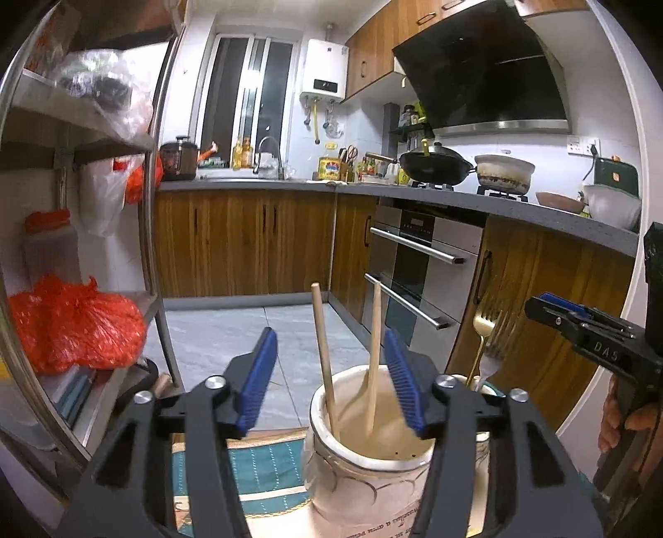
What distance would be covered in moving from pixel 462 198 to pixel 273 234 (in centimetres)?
110.0

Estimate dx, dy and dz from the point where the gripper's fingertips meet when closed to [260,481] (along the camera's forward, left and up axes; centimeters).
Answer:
(3.6, 6.1, -15.6)

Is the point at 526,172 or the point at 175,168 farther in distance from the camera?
the point at 175,168

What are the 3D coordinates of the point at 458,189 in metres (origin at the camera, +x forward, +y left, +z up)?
(1.234, -0.729, 0.455)

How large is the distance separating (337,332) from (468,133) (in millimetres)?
1376

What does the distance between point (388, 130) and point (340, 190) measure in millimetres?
793

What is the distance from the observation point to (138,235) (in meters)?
1.178

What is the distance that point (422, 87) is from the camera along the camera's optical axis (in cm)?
110.4

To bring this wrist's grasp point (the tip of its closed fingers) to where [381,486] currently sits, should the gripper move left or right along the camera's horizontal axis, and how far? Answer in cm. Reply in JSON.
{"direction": "right", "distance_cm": 2.8}

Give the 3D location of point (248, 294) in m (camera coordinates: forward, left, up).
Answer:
(1.531, 0.491, -0.143)

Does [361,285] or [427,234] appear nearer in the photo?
[427,234]

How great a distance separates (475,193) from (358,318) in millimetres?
920

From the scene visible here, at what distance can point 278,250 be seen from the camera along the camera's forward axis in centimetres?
151.0

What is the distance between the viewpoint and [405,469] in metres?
0.088

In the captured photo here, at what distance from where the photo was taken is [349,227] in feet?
4.562

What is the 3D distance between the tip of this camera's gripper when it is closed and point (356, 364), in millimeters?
1099

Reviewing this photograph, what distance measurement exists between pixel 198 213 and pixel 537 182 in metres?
1.728

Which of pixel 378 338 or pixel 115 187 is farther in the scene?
pixel 115 187

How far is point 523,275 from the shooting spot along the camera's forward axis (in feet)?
1.549

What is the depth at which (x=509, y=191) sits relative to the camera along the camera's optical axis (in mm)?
692

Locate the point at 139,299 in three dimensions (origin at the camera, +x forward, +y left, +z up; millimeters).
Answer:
(562, 520, -76)

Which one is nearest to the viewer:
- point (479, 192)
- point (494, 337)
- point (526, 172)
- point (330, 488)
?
point (330, 488)

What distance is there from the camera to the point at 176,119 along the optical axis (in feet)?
4.397

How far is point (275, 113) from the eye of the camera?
5.966 ft

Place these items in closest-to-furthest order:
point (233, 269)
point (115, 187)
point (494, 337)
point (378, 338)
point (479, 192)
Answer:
point (378, 338) → point (494, 337) → point (115, 187) → point (479, 192) → point (233, 269)

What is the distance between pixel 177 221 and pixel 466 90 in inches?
66.89

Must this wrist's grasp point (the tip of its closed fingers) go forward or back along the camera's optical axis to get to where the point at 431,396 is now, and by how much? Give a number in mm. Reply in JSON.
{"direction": "back", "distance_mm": 58}
